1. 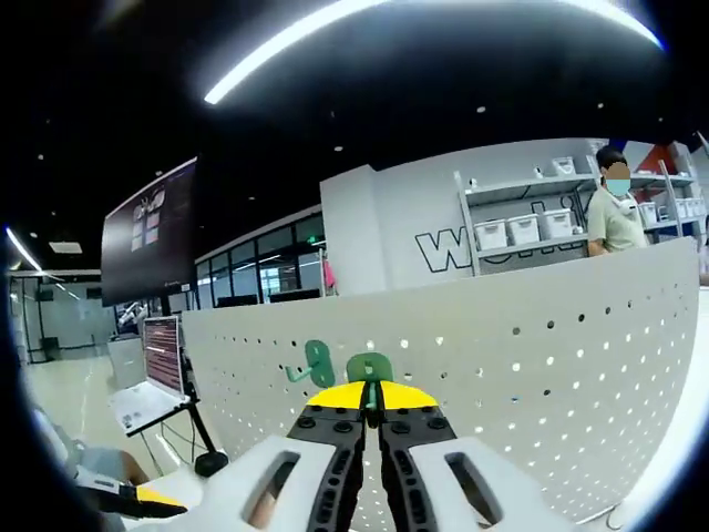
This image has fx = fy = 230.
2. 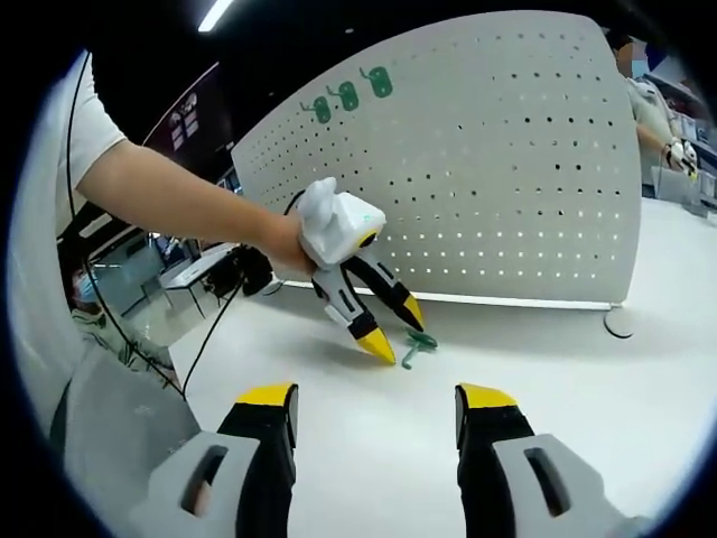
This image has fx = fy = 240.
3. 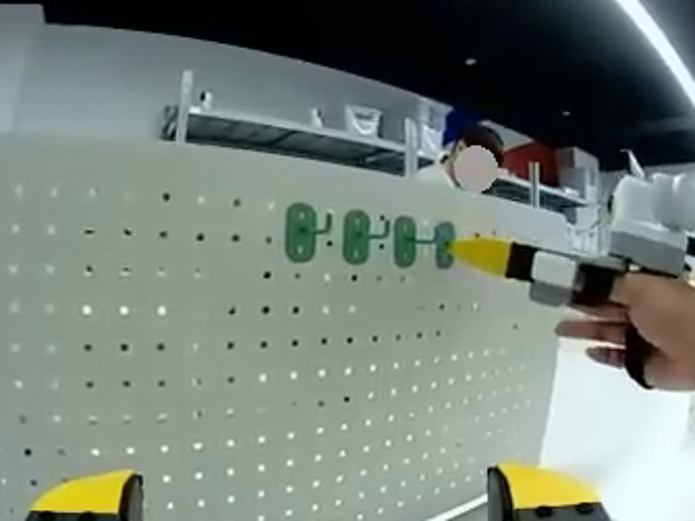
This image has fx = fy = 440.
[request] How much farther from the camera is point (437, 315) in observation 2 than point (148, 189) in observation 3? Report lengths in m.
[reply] 0.04 m.
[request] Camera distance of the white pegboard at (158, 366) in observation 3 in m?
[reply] 0.28 m.
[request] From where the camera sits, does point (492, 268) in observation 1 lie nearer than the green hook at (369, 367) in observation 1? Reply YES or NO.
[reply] NO.
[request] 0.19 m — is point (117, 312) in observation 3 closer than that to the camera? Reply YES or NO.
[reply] NO.
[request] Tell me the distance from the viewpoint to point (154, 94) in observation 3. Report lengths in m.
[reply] 2.51 m.
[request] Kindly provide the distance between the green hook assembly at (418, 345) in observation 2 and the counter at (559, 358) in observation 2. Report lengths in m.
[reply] 0.17 m.
